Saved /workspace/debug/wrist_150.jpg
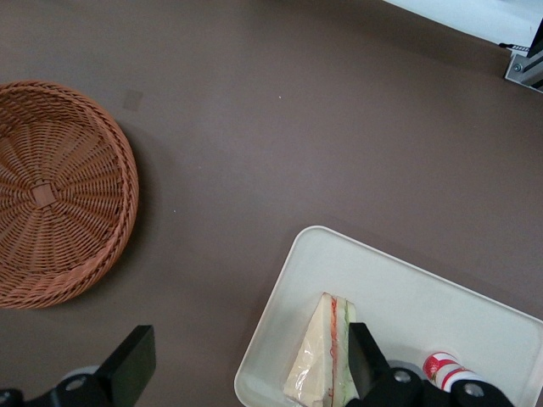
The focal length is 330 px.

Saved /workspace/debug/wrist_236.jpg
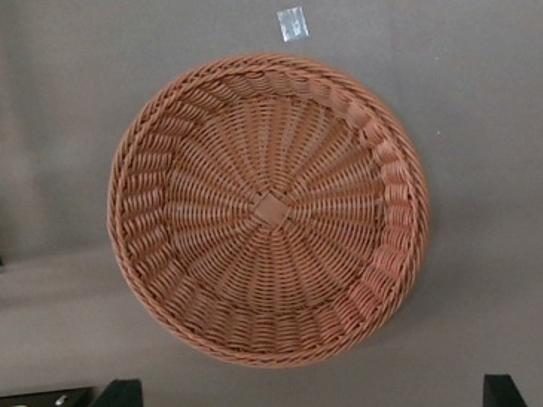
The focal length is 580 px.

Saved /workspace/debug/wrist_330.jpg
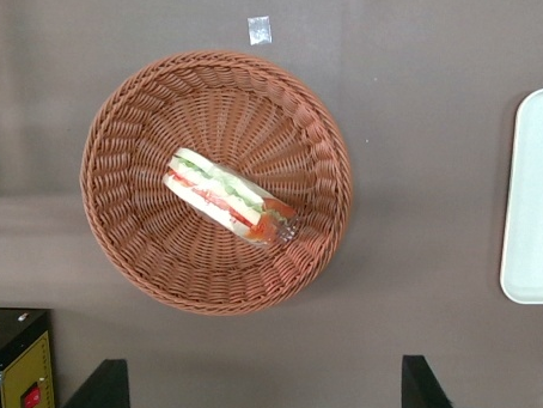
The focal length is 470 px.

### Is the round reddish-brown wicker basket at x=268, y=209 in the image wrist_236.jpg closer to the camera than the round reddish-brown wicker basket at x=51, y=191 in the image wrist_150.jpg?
nope

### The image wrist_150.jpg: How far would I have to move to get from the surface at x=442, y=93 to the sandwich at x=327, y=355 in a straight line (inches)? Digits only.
15.6

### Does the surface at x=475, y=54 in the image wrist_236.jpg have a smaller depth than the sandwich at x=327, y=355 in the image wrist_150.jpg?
nope

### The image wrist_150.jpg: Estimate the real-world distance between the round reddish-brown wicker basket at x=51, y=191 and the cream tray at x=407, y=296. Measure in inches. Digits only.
20.3

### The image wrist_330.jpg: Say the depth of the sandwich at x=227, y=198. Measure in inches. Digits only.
17.9

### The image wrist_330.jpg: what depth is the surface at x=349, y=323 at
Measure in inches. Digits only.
23.2

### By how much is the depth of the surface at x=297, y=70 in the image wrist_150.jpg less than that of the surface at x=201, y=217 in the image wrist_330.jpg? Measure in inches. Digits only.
3.4

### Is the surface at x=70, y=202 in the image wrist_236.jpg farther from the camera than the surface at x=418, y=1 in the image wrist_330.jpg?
yep

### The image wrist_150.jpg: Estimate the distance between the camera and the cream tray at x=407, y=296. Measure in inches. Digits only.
17.7

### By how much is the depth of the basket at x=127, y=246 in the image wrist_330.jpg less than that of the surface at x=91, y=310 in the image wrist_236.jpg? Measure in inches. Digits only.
3.5

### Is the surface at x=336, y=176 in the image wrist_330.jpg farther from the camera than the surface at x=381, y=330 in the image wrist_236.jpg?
nope

